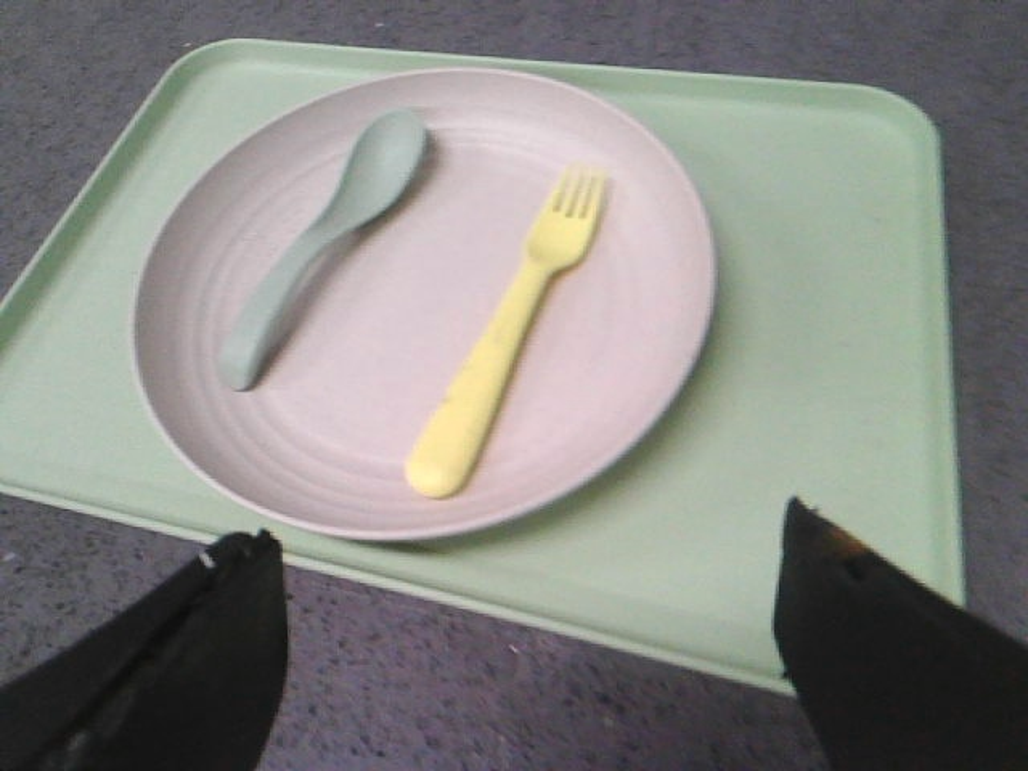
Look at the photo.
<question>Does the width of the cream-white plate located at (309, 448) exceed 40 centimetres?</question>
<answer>nope</answer>
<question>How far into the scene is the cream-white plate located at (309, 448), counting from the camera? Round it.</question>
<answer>Depth: 30 centimetres.</answer>
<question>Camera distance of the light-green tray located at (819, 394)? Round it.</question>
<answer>It's roughly 29 centimetres from the lens.</answer>
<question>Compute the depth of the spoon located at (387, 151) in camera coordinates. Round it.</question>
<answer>36 centimetres, roughly.</answer>
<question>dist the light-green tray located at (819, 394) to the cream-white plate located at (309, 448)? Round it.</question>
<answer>Roughly 19 centimetres in a straight line.</answer>
